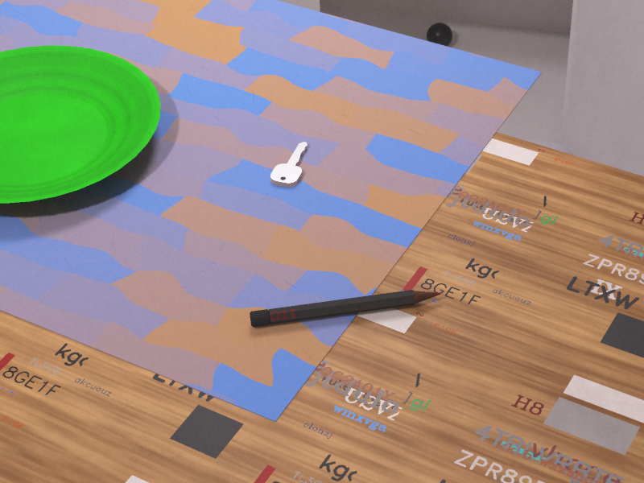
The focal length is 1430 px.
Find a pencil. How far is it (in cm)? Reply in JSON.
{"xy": [338, 307], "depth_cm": 89.8}
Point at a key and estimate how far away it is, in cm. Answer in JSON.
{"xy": [289, 170], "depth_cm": 101.1}
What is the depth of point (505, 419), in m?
0.835
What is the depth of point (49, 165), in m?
1.025
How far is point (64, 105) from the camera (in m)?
1.079
